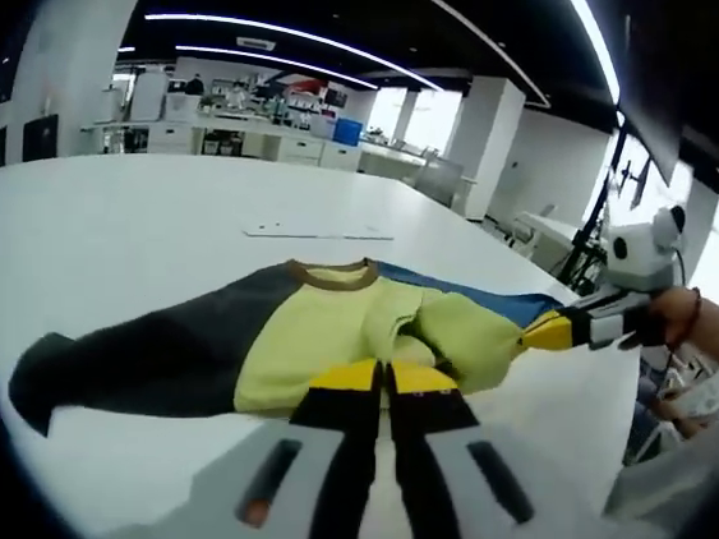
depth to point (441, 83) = 481.9 cm
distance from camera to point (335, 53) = 465.4 cm
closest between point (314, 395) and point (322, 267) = point (314, 395)
